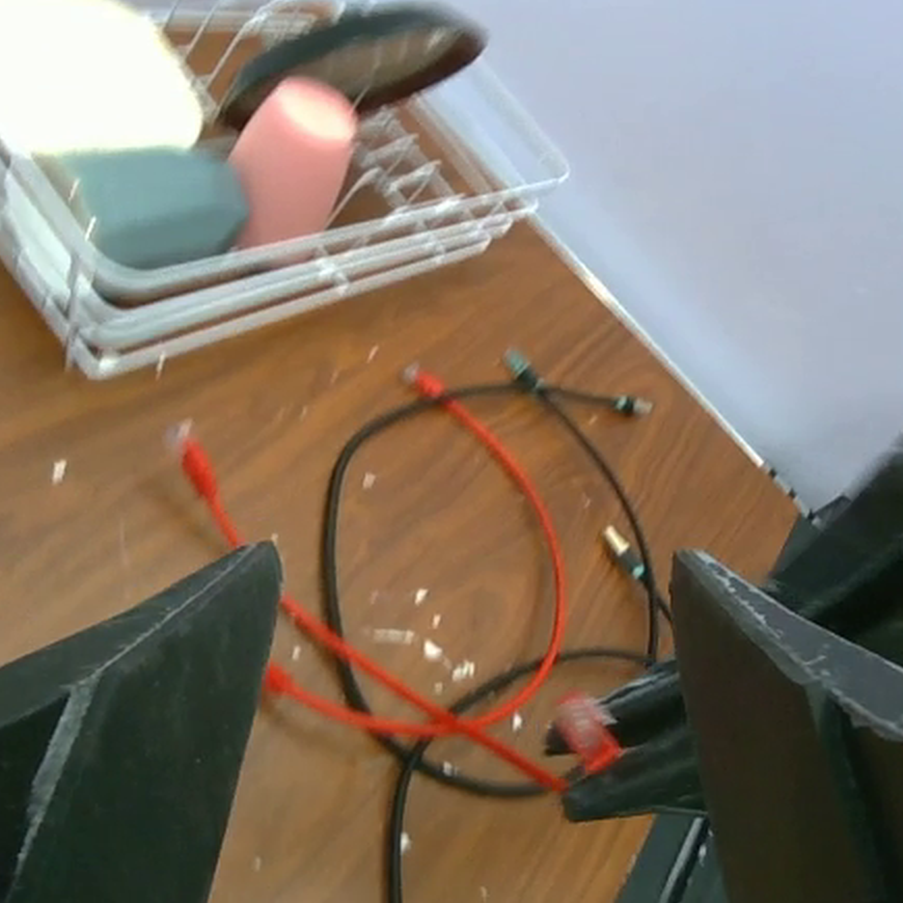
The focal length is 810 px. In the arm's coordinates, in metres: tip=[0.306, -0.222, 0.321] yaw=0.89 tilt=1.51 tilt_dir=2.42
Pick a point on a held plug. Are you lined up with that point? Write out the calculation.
Held plug: at (586, 721)
Spot straight below the gripper: (133, 849)
Error right in the image ≈ 0.067 m
Error up in the image ≈ -0.003 m
Image right, in the arm's axes = (cos(yaw), sin(yaw)) = (cos(0.89), sin(0.89)) = (0.629, 0.777)
Image up, in the arm's axes = (-sin(yaw), cos(yaw)) = (-0.777, 0.629)
Move = error right · image right + error up · image up = 0.067 · (0.629, 0.777) + (-0.003) · (-0.777, 0.629) = (0.044, 0.050) m
New position = tip + move = (0.306, -0.222) + (0.044, 0.050) = (0.350, -0.172) m
Length of the move = √(0.044² + 0.050²) = 0.067 m
Lined up (within 0.02 m)? 0.067 ≥ 0.02, so no
